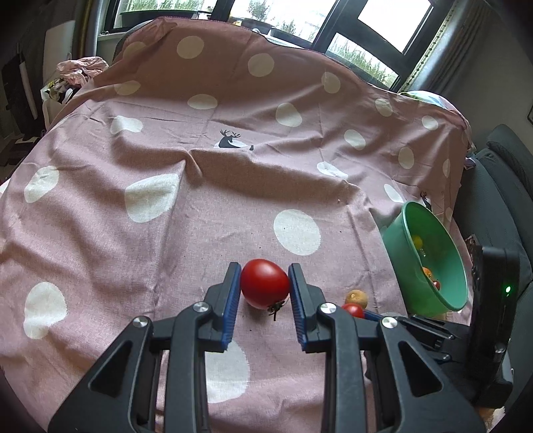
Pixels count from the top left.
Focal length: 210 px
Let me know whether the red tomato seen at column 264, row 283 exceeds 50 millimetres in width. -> no
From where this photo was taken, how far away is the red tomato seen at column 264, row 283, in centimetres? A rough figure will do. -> Roughly 11 centimetres.
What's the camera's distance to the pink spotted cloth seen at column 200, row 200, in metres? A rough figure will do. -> 0.24 metres.
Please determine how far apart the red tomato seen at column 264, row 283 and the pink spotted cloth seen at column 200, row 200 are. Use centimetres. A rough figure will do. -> Somewhere around 17 centimetres.
